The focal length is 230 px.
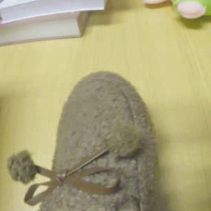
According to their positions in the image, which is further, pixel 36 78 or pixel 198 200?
pixel 36 78

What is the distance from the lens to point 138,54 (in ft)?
1.010

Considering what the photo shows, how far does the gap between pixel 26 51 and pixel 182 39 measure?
232mm

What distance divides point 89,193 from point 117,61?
0.715 ft

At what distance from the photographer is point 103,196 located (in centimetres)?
12.1

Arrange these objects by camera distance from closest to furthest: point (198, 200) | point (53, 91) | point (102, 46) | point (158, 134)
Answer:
1. point (198, 200)
2. point (158, 134)
3. point (53, 91)
4. point (102, 46)

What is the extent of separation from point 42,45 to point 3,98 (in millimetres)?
114

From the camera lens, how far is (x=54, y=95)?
275 millimetres

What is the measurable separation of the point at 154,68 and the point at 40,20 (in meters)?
0.189

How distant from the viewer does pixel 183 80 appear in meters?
0.272

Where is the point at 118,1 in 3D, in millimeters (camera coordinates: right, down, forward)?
(12, -241, 417)

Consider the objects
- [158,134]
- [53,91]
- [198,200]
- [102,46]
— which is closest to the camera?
[198,200]

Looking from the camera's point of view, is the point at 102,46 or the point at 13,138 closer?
the point at 13,138

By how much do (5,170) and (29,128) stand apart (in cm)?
5.9

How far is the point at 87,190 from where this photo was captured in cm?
12.5

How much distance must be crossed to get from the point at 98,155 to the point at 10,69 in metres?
0.245

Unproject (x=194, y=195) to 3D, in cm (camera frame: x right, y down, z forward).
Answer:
(8.1, 9.3, 18.5)

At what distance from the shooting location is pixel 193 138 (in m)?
0.222

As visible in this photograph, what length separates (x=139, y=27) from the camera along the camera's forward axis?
351 millimetres

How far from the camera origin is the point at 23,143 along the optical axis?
24.1 cm

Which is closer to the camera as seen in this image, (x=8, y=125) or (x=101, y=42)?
(x=8, y=125)

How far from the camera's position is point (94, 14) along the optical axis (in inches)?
15.14

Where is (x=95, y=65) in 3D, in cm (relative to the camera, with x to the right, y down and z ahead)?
(-1.5, -6.0, 30.0)
